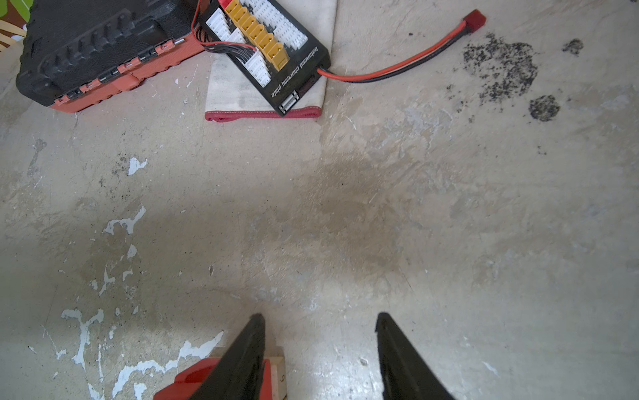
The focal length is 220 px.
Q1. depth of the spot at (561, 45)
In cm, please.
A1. 16.7 cm

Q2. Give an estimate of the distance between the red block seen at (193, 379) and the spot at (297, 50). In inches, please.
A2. 10.3 in

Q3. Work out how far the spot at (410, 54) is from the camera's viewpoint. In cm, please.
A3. 20.0 cm

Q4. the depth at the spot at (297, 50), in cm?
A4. 20.6 cm

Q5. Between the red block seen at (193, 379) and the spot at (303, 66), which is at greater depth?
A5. the spot at (303, 66)

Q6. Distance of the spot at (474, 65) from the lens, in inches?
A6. 7.2 in

